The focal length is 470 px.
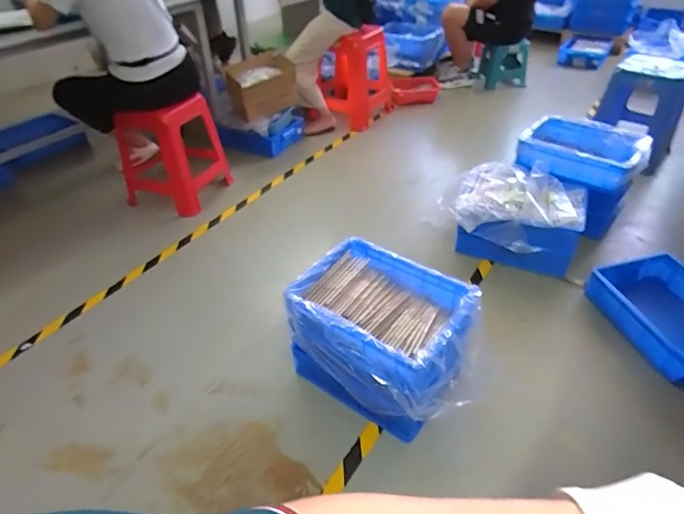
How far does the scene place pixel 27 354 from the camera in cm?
134.8

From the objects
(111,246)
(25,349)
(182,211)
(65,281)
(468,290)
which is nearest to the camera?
(468,290)

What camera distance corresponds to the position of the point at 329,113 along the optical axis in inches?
95.35

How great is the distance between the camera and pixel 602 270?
147.7cm

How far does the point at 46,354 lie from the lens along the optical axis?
1.369 metres

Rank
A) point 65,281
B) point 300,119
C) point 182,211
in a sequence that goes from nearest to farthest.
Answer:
point 65,281, point 182,211, point 300,119

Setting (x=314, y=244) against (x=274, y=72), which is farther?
(x=274, y=72)

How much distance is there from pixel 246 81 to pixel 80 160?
2.609ft

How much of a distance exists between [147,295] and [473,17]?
208.2 cm

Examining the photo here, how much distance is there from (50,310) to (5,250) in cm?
38.8

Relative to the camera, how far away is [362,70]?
95.55 inches

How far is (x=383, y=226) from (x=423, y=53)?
4.325 ft

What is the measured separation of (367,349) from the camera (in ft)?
3.533

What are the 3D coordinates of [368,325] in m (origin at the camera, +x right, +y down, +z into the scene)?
(0.066, 0.170, 1.173)

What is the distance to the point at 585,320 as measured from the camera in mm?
1492

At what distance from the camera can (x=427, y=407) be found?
3.492 feet

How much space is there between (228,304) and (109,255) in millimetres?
513

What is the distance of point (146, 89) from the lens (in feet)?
5.340

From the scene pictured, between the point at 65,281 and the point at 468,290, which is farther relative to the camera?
the point at 65,281

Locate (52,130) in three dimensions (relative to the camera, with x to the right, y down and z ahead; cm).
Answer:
(-120.7, -52.9, 197.5)

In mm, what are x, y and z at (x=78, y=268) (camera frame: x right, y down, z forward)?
(-908, 41, 1634)

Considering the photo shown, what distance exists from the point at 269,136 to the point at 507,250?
120.0 cm

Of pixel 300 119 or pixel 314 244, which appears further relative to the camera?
pixel 300 119
